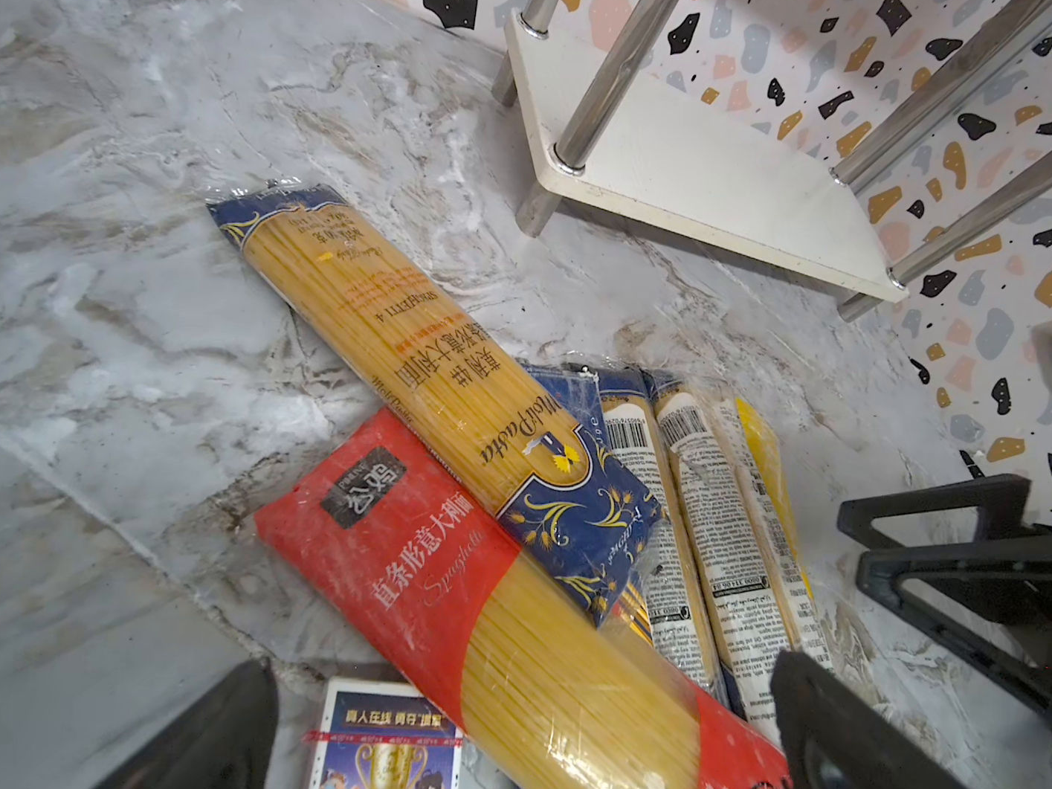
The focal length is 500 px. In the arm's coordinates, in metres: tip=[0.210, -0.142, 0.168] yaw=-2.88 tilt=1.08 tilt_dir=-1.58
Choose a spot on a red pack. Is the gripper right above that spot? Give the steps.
Red pack: at (380, 528)
Spot straight below the gripper: (357, 720)
Offset right in the picture ≈ -0.006 m (measured parallel to the ground, though from here the point appears right of the landing spot)
Offset up in the picture ≈ 0.068 m
Picture right, in the arm's axes = (cos(yaw), sin(yaw)) = (cos(-2.88), sin(-2.88)) = (-0.966, -0.259)
Picture up, in the arm's axes = (-sin(yaw), cos(yaw)) = (0.259, -0.966)
Move = offset right × picture right + offset up × picture up = -0.006 × (-0.966, -0.259) + 0.068 × (0.259, -0.966) = (0.023, -0.064) m
New position = tip + move = (0.210, -0.142) + (0.023, -0.064) = (0.233, -0.206) m
Length of the move = √(0.023² + (-0.064)²) = 0.068 m
Lined up (within 0.02 m)? 0.068 ≥ 0.02, so no
